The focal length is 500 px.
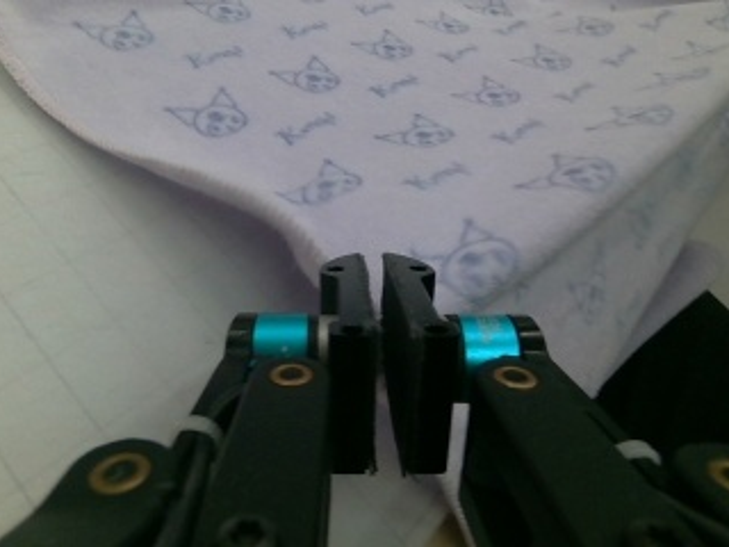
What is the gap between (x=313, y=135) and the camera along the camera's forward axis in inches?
7.86

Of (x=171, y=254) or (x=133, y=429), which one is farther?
(x=171, y=254)

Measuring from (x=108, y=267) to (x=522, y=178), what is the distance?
156 millimetres

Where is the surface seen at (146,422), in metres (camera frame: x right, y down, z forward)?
(-0.056, 0.038, 0.122)

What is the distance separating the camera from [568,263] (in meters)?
0.194

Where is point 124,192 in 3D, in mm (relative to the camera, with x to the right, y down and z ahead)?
(-81, -27, 160)

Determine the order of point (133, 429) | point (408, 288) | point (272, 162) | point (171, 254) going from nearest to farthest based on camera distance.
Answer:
point (408, 288), point (133, 429), point (171, 254), point (272, 162)

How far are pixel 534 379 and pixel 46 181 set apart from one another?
0.518ft

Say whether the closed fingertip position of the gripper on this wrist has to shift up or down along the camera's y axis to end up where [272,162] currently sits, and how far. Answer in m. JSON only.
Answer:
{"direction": "up", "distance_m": 0.049}

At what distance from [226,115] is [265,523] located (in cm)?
17.6

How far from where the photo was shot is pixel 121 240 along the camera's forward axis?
0.150 metres

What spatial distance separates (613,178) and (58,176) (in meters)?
0.207

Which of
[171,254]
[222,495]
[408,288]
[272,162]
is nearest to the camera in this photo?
[222,495]

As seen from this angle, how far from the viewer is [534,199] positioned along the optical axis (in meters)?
0.192

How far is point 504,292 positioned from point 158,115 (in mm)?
143

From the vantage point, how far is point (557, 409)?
0.218ft

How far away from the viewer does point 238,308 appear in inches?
5.87

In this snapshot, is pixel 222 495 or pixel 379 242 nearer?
pixel 222 495

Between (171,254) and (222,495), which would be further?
(171,254)

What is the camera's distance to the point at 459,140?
0.715ft

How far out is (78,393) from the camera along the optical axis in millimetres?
121

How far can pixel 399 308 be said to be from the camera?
90mm

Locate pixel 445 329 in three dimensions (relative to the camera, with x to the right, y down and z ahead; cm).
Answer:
(1.3, 0.9, 8.2)

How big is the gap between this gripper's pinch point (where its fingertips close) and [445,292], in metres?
0.051

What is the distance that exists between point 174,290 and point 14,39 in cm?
12.5

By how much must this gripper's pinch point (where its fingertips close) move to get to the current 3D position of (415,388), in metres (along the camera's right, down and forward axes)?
(0.008, 0.011, -0.033)

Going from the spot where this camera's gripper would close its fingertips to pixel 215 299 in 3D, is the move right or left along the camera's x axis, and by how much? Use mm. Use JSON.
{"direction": "left", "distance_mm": 46}
